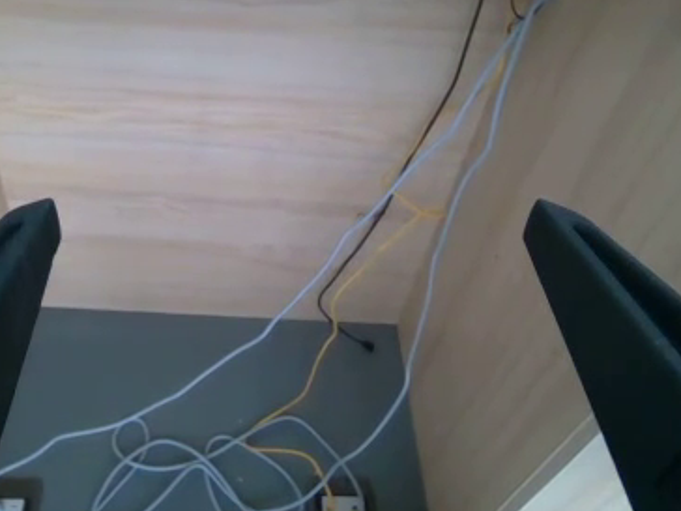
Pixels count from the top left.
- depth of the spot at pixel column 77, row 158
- 0.962m.
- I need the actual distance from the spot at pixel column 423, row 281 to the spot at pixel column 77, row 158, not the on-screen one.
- 0.640m.
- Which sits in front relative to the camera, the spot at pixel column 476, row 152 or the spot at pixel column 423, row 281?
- The spot at pixel column 476, row 152.
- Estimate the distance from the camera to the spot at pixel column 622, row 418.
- 0.109m.
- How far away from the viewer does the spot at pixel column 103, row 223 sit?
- 1.071m.
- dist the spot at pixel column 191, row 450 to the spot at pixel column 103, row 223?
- 0.423m.
